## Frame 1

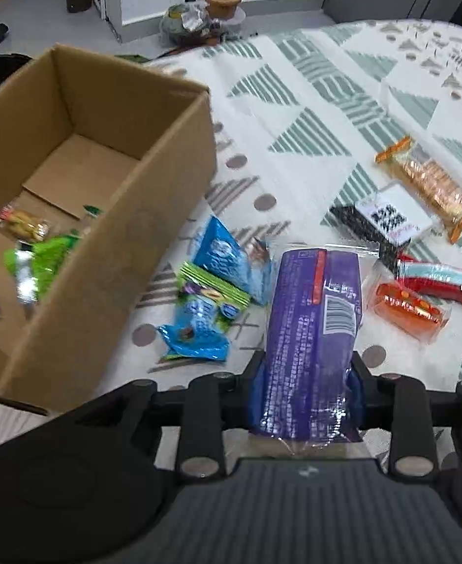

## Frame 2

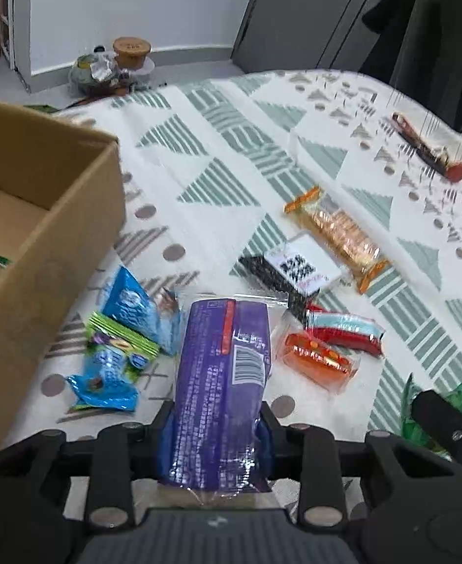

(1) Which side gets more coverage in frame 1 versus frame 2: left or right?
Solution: Left.
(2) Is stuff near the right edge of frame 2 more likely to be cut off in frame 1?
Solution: Yes.
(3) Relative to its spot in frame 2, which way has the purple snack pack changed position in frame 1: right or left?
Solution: Right.
